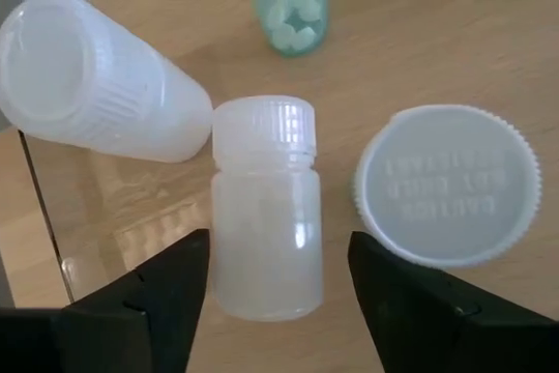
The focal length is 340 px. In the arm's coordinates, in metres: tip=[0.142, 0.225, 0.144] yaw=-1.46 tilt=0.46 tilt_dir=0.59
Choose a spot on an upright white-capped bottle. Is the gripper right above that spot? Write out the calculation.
Upright white-capped bottle: pixel (264, 207)
Where the gripper would land: (281, 248)
Gap right in the picture ≈ -0.002 m
Gap up in the picture ≈ 0.013 m
Picture right, in the arm's axes = (cos(yaw), sin(yaw)) = (cos(-1.46), sin(-1.46)) = (0.111, -0.994)
Picture up, in the arm's axes = (-sin(yaw), cos(yaw)) = (0.994, 0.111)
Move = gap right × picture right + gap up × picture up = -0.002 × (0.111, -0.994) + 0.013 × (0.994, 0.111) = (0.013, 0.003) m
Goal = tip + move = (0.142, 0.225) + (0.013, 0.003) = (0.155, 0.228) m
Length of the move = √(0.013² + 0.003²) = 0.013 m
Lined up (within 0.02 m)? 0.013 < 0.02, so yes
